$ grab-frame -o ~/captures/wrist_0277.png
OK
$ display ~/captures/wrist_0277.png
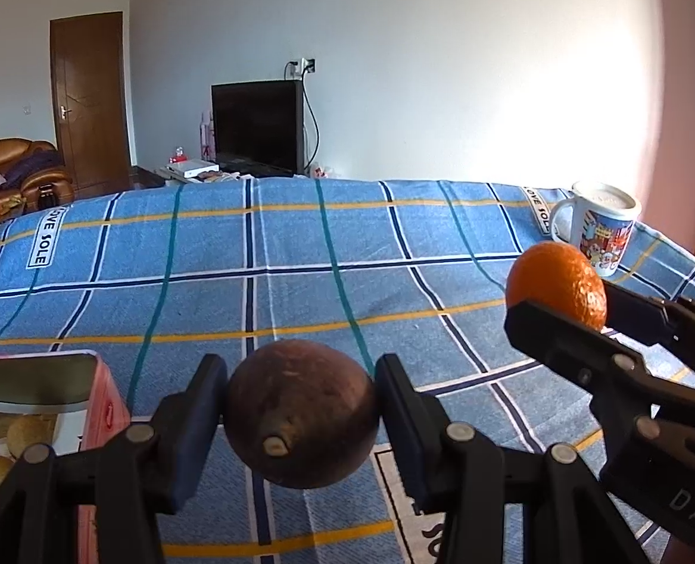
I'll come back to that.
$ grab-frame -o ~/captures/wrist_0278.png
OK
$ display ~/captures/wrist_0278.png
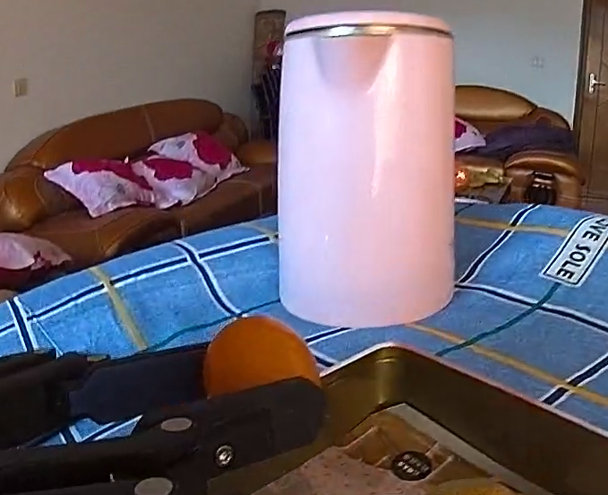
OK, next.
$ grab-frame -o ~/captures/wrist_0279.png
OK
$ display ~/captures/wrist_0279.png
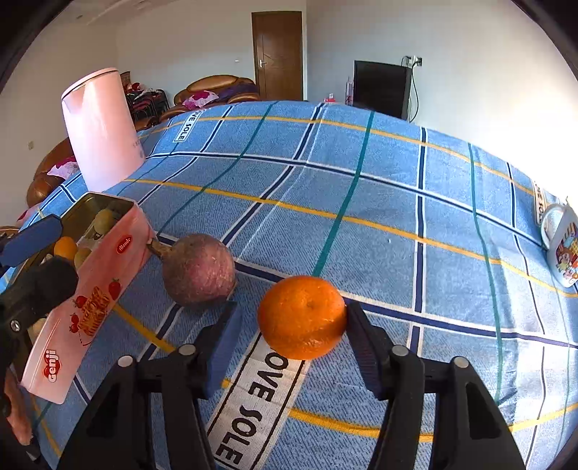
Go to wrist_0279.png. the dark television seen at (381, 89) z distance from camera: 1.206m
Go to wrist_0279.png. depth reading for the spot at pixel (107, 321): 0.126m
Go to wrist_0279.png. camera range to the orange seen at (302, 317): 0.101m
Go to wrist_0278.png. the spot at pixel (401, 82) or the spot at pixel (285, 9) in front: The spot at pixel (401, 82)
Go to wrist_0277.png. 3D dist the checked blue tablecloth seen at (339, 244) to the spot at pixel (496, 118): 1.017m
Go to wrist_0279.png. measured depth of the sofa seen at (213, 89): 2.659m
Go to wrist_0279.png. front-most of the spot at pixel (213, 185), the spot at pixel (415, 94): The spot at pixel (213, 185)
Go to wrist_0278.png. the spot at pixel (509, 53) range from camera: 3.858m
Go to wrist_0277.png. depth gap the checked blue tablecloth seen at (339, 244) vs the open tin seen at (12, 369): 0.219m
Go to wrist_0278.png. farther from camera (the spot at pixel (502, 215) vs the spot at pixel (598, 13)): The spot at pixel (598, 13)
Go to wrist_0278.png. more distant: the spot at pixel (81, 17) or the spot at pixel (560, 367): The spot at pixel (81, 17)
